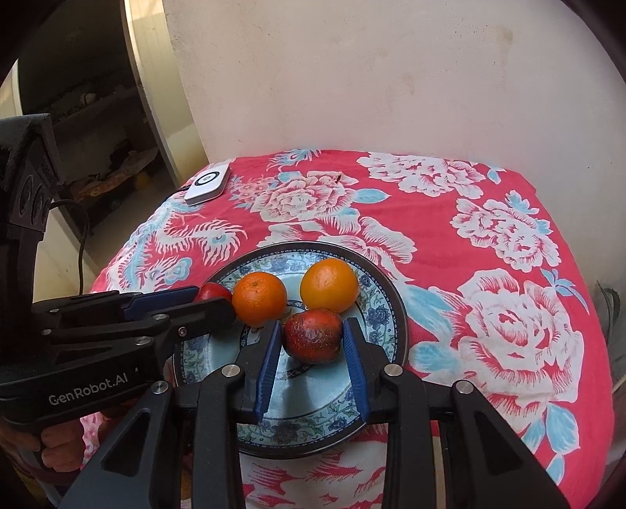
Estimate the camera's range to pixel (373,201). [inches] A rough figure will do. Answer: 9
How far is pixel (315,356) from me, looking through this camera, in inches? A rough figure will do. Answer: 4
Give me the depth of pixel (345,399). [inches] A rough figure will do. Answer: 4
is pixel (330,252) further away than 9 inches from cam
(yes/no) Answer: No
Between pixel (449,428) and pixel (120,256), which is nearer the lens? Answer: pixel (449,428)
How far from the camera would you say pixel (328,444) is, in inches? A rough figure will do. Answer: 3
